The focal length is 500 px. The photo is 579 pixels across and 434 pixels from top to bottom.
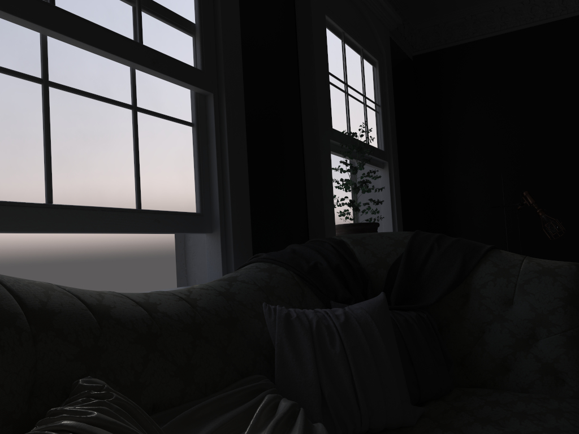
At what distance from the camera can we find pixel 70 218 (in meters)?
1.86

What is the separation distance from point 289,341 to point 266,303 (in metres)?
0.26

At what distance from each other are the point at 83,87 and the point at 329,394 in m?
1.49

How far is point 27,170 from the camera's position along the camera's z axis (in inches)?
69.0

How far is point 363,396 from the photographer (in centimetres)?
158

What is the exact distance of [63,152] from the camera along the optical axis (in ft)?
6.18

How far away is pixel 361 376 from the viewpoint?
1.62 m

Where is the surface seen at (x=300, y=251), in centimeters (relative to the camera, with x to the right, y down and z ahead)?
(5, 11, 226)

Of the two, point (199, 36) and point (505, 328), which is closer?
point (505, 328)

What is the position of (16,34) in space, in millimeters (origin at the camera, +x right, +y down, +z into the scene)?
(-956, -673, 1753)

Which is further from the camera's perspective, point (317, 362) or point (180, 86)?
point (180, 86)

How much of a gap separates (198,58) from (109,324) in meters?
1.70

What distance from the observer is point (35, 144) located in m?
1.79

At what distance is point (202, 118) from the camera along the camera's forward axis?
8.44 feet

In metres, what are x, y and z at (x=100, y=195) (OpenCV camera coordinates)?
(-0.76, -0.13, 2.01)

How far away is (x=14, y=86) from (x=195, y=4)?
1144mm

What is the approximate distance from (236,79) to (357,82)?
6.67ft

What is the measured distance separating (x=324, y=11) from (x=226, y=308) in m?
3.00

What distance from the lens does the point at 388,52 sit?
5183 millimetres

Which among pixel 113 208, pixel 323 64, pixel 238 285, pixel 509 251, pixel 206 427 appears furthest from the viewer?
pixel 509 251

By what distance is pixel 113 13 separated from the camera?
6.81 feet

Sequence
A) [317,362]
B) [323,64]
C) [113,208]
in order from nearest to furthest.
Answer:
[317,362], [113,208], [323,64]

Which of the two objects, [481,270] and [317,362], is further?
[481,270]
